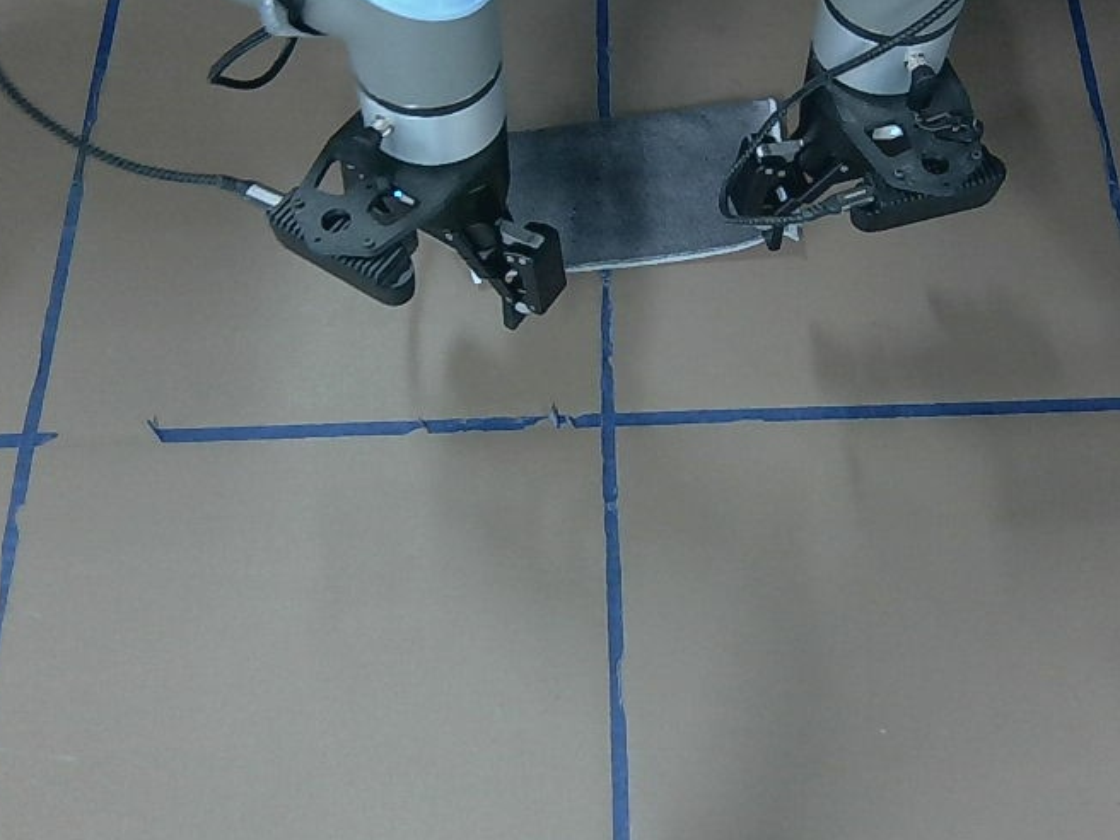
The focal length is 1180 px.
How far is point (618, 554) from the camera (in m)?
0.795
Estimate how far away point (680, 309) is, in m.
0.872
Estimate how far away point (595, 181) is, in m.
0.900
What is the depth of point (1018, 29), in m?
0.987
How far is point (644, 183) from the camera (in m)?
0.903
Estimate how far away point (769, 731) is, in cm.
75.5
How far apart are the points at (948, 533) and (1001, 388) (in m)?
0.114
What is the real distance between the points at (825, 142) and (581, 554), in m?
0.321
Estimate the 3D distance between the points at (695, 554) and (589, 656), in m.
0.097
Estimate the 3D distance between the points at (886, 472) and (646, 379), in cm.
18.2
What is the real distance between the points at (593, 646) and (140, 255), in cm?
44.1
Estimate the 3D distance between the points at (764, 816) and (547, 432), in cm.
28.5
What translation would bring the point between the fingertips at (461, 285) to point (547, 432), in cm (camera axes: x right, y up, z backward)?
5.1, -10.3, -4.5
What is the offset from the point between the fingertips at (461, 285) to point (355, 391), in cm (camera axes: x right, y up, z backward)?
-8.5, -7.5, -5.2
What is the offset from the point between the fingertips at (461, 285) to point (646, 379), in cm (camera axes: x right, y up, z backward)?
12.0, -6.8, -6.3
